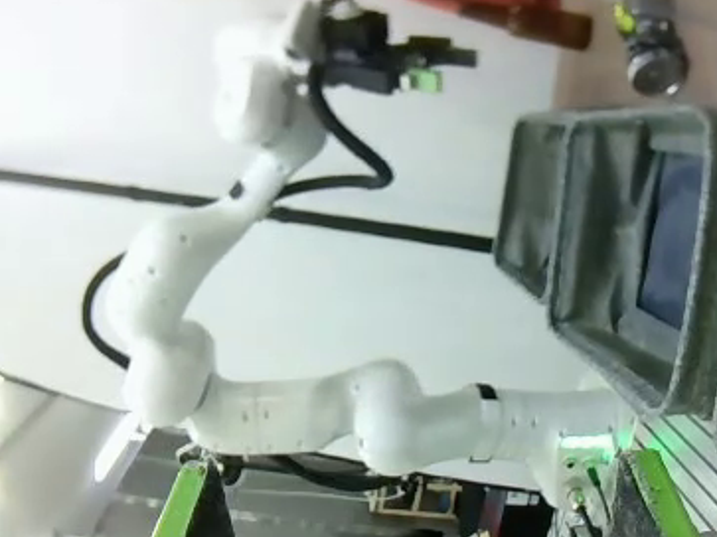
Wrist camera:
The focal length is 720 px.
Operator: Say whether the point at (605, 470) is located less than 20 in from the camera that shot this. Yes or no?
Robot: no
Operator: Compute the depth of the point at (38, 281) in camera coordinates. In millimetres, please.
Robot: approximately 1731 mm
